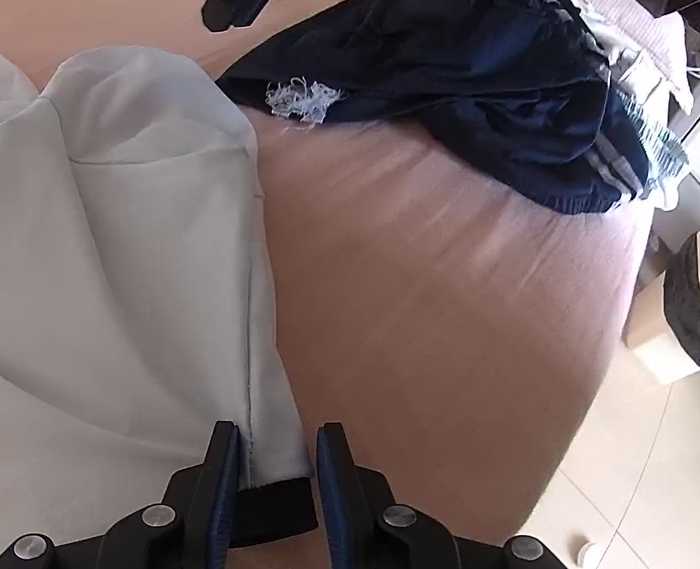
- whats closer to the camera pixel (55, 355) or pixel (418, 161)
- pixel (55, 355)
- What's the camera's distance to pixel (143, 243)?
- around 13.7 cm
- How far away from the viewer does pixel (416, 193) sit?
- around 20.0 cm
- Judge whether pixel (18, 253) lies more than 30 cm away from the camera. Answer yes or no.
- no
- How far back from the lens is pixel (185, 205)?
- around 14.3 cm
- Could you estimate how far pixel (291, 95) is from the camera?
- around 20.1 cm
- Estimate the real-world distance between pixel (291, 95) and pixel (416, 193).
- around 8.0 cm
